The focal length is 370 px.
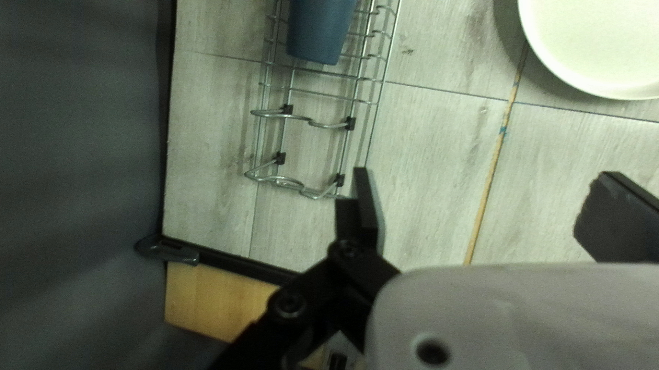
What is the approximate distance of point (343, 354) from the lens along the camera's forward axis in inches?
22.29

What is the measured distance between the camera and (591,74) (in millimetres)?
414

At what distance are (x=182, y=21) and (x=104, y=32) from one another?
0.349ft

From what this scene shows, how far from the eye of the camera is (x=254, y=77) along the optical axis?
1.696 ft

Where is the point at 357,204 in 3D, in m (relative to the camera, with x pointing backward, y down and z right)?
(-0.123, 0.006, 0.010)

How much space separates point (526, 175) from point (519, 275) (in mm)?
430

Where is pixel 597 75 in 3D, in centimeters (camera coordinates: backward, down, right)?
(-41.3, -12.4, 30.2)

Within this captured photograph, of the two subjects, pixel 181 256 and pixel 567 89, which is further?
pixel 181 256

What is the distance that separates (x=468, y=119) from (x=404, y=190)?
12.0cm

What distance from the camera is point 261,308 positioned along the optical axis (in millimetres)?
593

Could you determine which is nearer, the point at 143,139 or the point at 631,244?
the point at 631,244

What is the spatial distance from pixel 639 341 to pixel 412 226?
0.44 m

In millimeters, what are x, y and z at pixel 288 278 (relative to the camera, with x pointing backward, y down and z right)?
(-553, 140, -58)

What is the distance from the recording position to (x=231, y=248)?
1.914 feet

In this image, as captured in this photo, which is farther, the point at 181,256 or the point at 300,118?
the point at 181,256

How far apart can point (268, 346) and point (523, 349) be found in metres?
0.06

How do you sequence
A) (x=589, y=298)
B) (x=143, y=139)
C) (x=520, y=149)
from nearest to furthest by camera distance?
(x=589, y=298), (x=520, y=149), (x=143, y=139)

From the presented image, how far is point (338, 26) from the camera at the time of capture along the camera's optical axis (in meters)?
0.41

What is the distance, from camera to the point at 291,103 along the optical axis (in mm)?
510

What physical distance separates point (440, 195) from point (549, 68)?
0.19 metres

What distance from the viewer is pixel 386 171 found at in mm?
497

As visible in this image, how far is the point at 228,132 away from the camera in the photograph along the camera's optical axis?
543mm

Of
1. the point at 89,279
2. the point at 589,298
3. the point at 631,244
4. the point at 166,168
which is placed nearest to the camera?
the point at 589,298
